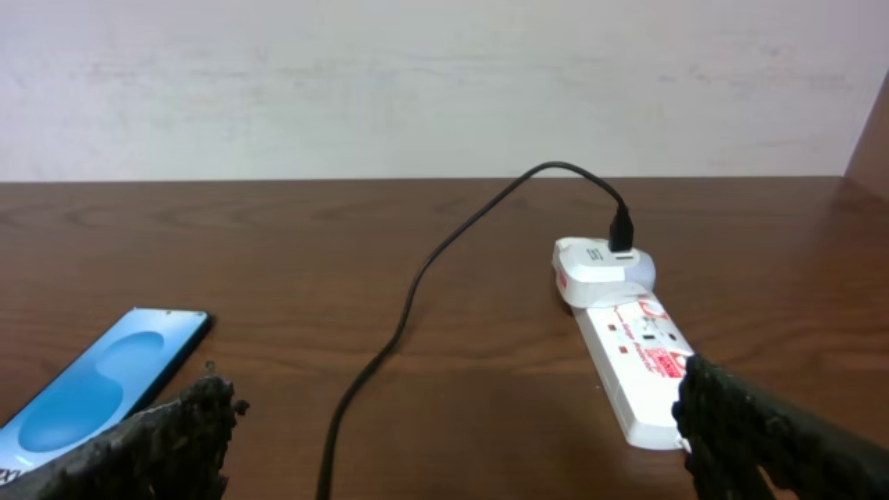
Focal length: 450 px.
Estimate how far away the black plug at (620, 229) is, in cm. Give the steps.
True span ≈ 3.3 cm
Endpoints: (620, 207), (620, 252)
Span in pixels = 252 − 207 = 45 px
Depth = focal length × true span / span in pixels = 450 × 3.3 / 45 = 33.0 cm
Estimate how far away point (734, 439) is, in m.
0.078
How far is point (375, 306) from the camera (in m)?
0.383
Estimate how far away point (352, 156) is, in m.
0.598
